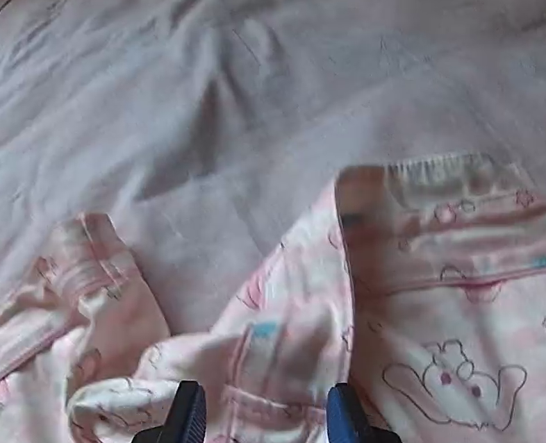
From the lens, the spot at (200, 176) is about 8.9 inches away.
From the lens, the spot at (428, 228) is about 6.7 inches away.
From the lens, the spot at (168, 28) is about 12.8 inches away.
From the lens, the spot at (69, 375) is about 5.8 inches away.
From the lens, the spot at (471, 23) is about 10.9 inches away.
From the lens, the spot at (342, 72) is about 10.3 inches away.
